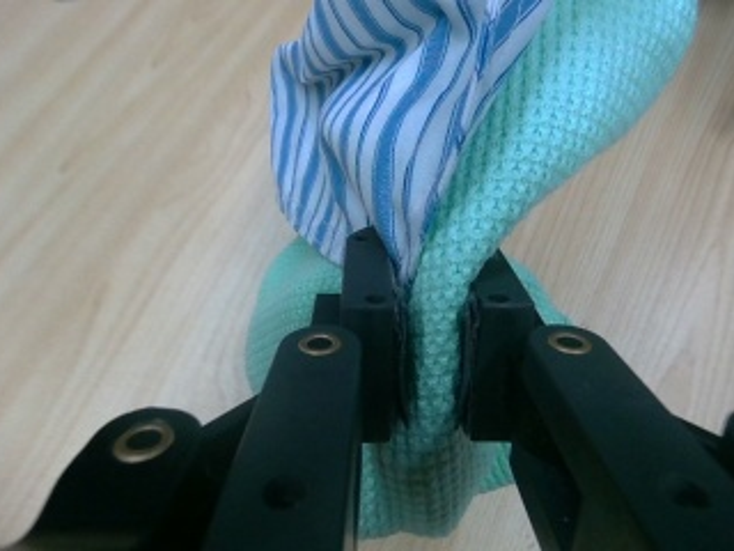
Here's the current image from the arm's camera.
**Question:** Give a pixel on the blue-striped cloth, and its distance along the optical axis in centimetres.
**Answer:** 400,104, 9.7cm

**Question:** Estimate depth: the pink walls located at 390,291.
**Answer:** pink walls not found

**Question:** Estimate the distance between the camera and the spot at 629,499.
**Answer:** 4.9cm

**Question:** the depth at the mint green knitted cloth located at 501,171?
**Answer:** 9.1cm

